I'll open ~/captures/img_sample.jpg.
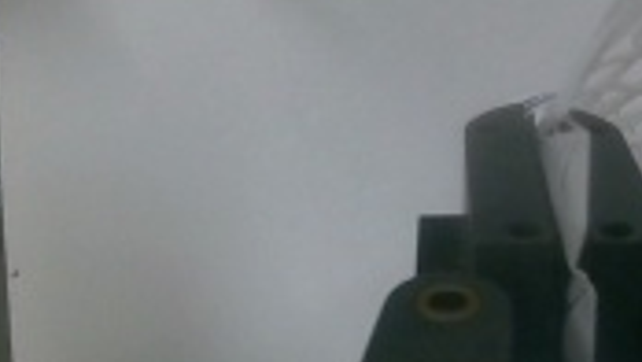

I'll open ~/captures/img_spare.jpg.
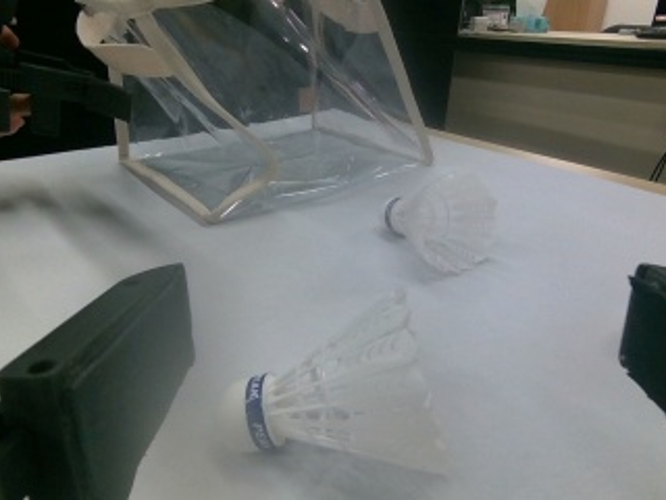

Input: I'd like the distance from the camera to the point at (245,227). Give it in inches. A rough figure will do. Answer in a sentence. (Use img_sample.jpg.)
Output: From the lens, the point at (245,227) is about 8 inches away.
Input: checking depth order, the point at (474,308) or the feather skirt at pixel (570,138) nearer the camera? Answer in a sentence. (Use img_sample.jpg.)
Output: Comparing the point at (474,308) with the feather skirt at pixel (570,138), the nearer to the camera is the point at (474,308).
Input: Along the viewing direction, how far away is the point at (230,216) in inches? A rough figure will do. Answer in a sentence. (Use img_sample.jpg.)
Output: The photo places the point at (230,216) at a depth of 8 inches.
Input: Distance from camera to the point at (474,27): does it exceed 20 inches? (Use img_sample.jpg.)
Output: nope
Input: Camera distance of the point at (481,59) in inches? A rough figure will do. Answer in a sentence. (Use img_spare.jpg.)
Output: The point at (481,59) lies at roughly 56 inches from the camera.
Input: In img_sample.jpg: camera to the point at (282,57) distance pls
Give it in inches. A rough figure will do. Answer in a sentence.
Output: The depth of the point at (282,57) is 9 inches.
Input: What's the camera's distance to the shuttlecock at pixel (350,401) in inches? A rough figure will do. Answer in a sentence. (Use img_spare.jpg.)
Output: The shuttlecock at pixel (350,401) is at a depth of 6 inches.
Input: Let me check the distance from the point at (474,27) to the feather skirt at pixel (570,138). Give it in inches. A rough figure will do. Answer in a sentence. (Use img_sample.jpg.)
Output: The vector from the point at (474,27) to the feather skirt at pixel (570,138) has a length of 4 inches.
